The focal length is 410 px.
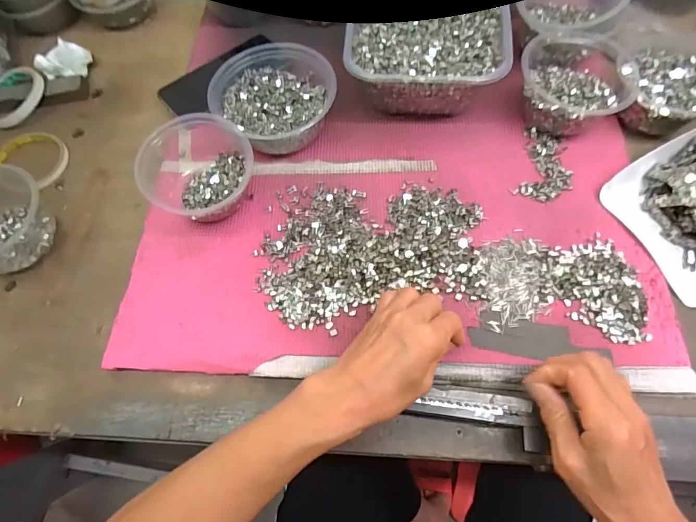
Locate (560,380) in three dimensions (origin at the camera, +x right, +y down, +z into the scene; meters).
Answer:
(0.160, 0.090, 0.312)

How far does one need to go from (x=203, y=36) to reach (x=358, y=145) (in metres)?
0.293

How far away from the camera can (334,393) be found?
294 mm

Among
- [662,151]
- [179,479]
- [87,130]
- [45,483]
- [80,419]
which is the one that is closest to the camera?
[179,479]

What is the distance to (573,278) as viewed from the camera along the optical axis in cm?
39.1

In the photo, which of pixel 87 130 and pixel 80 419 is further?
pixel 87 130

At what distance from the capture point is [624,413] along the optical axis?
275 mm

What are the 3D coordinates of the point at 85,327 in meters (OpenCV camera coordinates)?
(-0.262, 0.067, 0.413)

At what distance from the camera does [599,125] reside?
47.3 cm

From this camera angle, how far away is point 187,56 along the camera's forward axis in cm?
57.4

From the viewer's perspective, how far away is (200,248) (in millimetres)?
433

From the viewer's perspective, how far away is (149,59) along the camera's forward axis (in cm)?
57.8

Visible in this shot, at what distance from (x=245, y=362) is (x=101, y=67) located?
0.477 m

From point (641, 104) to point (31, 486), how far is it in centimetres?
113.3

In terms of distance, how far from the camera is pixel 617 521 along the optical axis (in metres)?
0.268

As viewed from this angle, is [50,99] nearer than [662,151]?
No

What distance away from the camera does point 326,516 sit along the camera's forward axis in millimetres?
520

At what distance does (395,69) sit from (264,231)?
8.65 inches

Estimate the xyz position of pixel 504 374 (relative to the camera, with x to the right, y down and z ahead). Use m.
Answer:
(0.138, 0.100, 0.365)

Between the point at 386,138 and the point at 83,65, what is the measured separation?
1.387ft

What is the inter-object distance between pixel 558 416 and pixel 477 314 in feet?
0.364

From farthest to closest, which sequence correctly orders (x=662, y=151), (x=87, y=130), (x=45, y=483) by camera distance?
(x=45, y=483) > (x=87, y=130) > (x=662, y=151)

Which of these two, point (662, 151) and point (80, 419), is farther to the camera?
point (662, 151)
